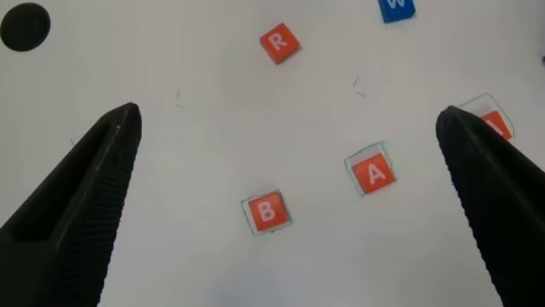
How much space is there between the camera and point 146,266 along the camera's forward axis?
15.19 inches

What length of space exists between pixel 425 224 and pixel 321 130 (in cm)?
13.3

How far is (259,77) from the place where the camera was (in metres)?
0.410

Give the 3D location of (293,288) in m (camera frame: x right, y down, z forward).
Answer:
(0.020, 0.126, 0.380)

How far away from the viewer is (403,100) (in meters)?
0.404

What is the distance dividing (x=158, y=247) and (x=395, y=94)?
282 millimetres

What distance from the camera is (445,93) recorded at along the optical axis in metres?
0.404

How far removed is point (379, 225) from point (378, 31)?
200 millimetres

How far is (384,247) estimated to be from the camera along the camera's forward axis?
384mm

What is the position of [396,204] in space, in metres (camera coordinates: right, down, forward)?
(0.119, 0.049, 0.390)

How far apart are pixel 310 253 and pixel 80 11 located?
0.360m

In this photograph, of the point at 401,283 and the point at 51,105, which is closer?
the point at 401,283

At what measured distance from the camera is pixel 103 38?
419 mm

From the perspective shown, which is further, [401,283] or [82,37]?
[82,37]

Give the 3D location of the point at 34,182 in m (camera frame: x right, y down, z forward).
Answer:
(-0.247, 0.031, 0.400)

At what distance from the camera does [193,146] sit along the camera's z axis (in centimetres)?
40.1

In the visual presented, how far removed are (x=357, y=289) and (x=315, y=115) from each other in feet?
0.560

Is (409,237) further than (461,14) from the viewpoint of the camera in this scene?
No

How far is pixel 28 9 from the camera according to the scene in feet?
1.395

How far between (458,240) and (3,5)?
547 millimetres

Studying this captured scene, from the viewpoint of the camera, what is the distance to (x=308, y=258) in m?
0.384
